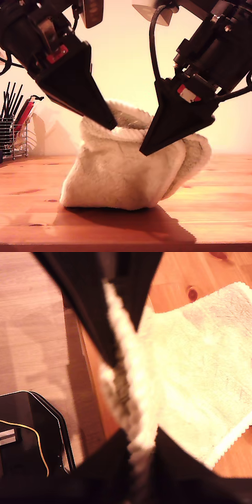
Please give distance of point (x=244, y=309) from the tea towel at (x=212, y=372). No need to be exact.
10 cm
Figure out whether point (x=234, y=264) or the tea towel at (x=212, y=372) is nearer the camera.
the tea towel at (x=212, y=372)
Given point (x=121, y=440) and point (x=177, y=338), return the one farther from the camera.
point (x=177, y=338)
Point (x=244, y=309) — depth? No need to be exact.
28 cm
Checking: how far is point (x=222, y=330) from my camera right now? No need to be exact.
27 cm
